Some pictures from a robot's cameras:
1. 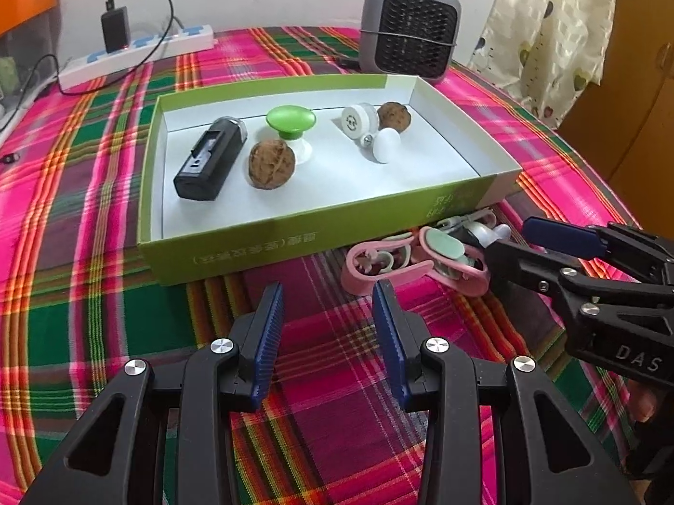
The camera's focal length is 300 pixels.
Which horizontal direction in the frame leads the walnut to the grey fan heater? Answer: right
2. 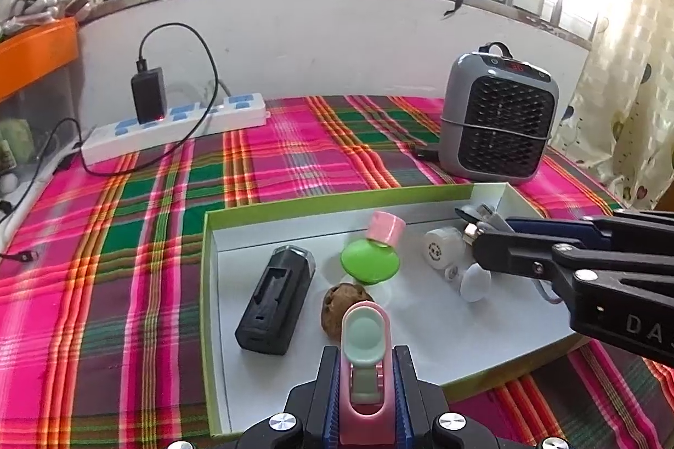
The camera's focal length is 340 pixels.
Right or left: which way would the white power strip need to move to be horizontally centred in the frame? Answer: right
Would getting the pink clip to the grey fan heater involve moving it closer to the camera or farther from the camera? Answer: farther
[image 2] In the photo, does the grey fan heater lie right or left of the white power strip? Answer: right
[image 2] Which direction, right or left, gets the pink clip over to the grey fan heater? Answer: right
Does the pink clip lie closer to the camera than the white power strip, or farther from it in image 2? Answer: closer
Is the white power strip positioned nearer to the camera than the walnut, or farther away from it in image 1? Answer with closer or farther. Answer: farther
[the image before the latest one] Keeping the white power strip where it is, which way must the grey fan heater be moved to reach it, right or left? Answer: left
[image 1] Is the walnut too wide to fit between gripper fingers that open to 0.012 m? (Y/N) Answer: Y.
